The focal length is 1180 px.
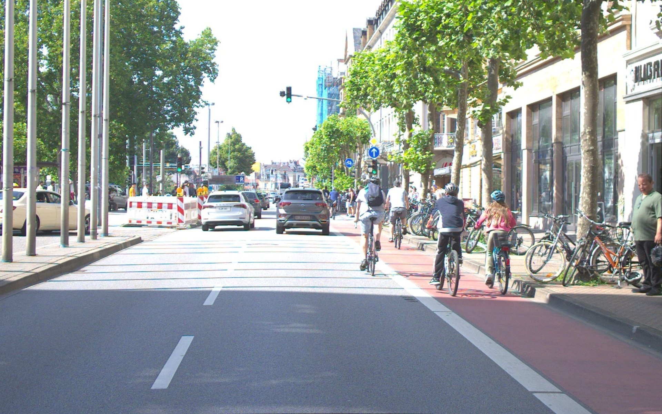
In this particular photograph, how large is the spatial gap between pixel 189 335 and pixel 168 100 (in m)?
63.4

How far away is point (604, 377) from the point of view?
9.88 m

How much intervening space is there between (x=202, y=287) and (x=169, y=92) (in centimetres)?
5784

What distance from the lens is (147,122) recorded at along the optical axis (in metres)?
76.8

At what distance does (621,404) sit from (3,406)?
4461mm

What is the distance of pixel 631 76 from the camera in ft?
105

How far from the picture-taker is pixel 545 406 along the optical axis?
27.8ft

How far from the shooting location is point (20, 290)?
17.0 m

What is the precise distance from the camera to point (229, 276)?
65.2 ft

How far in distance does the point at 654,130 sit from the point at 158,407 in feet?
78.6

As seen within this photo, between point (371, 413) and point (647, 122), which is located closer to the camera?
point (371, 413)

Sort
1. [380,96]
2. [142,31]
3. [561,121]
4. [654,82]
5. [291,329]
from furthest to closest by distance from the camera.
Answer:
[142,31] > [380,96] > [561,121] > [654,82] > [291,329]

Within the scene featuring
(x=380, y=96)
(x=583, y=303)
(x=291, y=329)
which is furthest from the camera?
(x=380, y=96)

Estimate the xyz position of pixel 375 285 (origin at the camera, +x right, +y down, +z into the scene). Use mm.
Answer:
(735, 1284, 18509)

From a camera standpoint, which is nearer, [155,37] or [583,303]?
[583,303]

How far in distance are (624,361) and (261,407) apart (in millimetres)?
4114

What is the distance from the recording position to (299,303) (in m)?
15.3

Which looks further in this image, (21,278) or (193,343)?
(21,278)

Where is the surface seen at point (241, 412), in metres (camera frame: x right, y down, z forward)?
(-0.60, 1.42, 8.08)

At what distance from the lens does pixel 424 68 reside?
27142mm

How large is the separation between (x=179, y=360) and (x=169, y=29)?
234 feet

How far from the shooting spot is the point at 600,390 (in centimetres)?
925

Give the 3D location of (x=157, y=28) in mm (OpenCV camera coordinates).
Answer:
(-11369, -11476, 78188)
